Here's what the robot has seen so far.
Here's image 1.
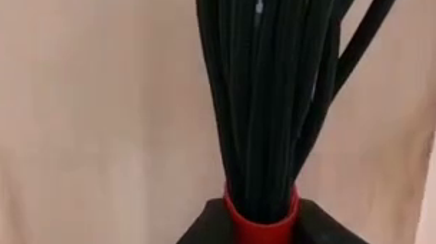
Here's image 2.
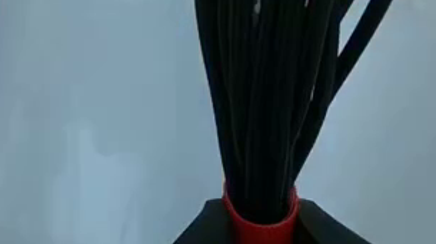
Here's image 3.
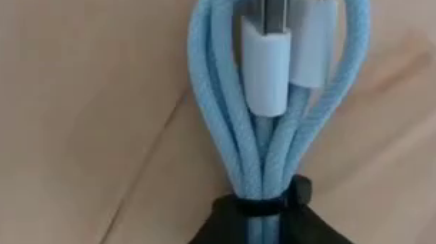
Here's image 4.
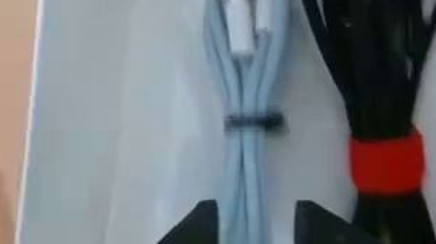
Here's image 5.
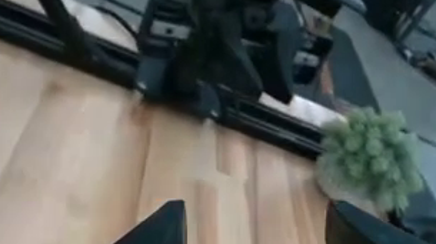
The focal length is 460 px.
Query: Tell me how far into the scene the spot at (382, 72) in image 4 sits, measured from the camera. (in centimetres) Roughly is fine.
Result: 13 cm, roughly.
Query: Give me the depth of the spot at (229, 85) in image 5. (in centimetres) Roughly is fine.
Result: Roughly 38 cm.
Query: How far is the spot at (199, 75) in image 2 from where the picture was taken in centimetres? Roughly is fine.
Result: Somewhere near 18 cm.
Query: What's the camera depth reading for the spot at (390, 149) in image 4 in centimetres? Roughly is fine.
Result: 13 cm or so.
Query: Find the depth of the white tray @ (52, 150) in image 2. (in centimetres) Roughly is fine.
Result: Estimated at 17 cm.
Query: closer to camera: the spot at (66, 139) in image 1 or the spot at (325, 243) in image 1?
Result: The spot at (325, 243) in image 1 sits closer.
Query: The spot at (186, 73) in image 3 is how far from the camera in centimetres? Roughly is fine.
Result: About 10 cm.
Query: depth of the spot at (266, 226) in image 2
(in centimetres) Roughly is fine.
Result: 9 cm or so.
